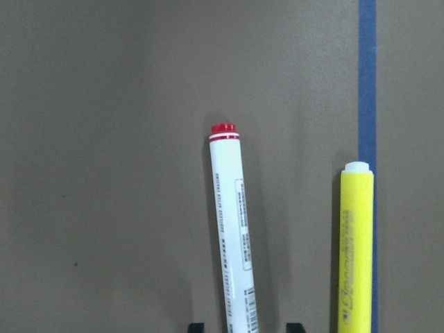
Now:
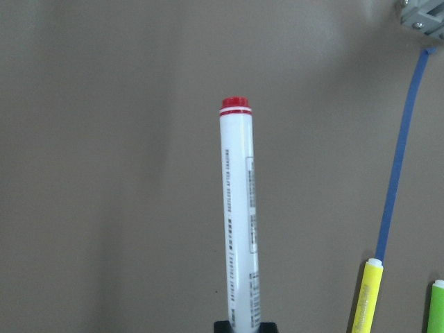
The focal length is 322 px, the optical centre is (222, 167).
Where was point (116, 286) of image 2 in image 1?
out of view
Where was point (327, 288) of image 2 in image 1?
[280, 231]
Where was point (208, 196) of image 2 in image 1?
[43, 109]
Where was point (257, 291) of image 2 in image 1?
moved
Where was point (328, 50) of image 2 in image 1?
out of view
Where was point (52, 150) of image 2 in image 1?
out of view
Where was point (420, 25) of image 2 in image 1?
out of view
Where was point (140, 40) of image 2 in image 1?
out of view
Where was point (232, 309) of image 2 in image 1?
moved
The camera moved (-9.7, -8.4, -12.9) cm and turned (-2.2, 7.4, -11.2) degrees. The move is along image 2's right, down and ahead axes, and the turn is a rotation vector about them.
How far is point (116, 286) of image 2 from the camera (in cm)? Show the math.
Match in image 1: out of view, so can't triangulate
Depth ≈ 27.2 cm
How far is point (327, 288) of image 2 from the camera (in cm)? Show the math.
Match in image 1: (280, 231)
Lens distortion: small
With the camera's turn undone = (280, 231) rotated by (2.2, -7.4, 11.2) degrees = (226, 223)
Disparity in x = 226 - 327 = -101 px
Pixels from centre = 226 - 222 = 4 px
Depth = (focal length × move right - pixels from centre × move ahead) / disparity = (322 × (-9.7) - 4 × (-12.9)) / (-101) = (-3123.4 - (-51.6)) / (-101) = -3071.8 / (-101) = 30.4 cm
